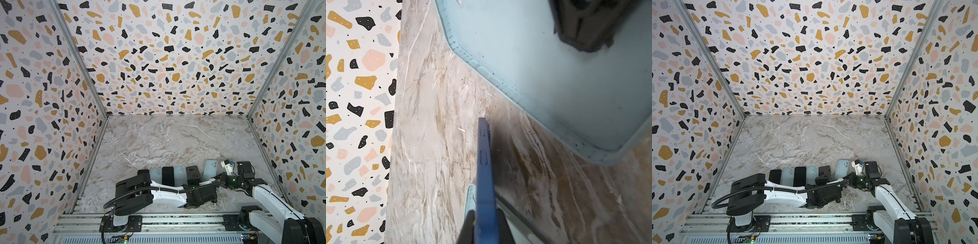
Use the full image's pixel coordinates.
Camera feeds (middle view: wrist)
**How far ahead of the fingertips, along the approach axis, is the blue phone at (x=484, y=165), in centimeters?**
~1.6 cm.

